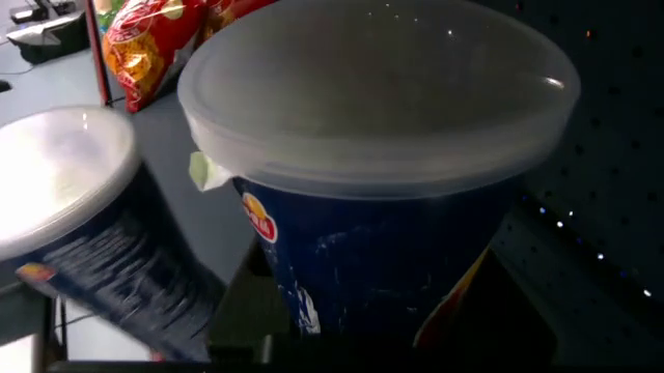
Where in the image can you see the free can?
(72,187)

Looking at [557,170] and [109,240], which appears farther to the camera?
[557,170]

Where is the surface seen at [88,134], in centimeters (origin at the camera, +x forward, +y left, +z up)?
(12.5, 8.9, 1.9)

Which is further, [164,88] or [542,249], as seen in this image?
[164,88]

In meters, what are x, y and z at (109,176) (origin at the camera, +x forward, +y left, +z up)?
(0.111, 0.073, 0.003)

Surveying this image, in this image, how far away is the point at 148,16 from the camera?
46.8 cm

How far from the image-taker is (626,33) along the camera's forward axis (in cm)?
18.0

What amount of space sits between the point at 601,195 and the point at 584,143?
0.125ft

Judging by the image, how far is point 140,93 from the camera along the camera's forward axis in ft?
1.629

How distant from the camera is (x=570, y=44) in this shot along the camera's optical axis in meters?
0.203

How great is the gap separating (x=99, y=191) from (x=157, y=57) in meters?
0.464

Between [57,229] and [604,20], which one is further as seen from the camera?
[604,20]

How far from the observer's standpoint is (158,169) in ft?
1.357

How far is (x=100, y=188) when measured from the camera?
0.356 ft

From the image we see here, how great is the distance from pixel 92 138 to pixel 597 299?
32.8cm

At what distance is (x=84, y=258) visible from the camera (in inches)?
4.31

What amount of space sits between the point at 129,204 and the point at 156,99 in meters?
0.466

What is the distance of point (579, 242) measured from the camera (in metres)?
0.253
